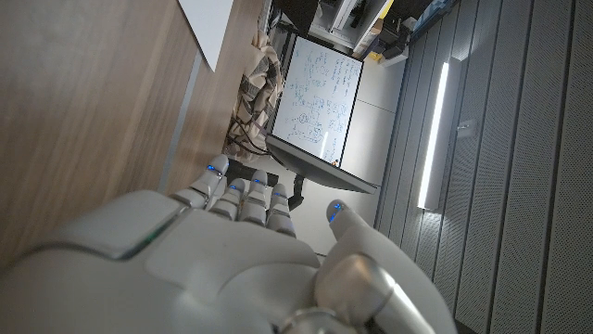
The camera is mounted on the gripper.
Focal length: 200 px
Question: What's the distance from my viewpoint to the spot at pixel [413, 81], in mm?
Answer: 2343 millimeters

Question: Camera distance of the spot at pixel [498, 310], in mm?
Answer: 1149 millimeters

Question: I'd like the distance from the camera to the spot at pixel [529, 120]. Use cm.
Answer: 120.9 centimeters

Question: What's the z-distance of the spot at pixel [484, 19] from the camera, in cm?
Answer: 166.6 centimeters

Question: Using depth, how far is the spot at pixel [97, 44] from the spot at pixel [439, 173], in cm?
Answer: 204.5 centimeters

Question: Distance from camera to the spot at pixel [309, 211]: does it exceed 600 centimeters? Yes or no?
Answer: No

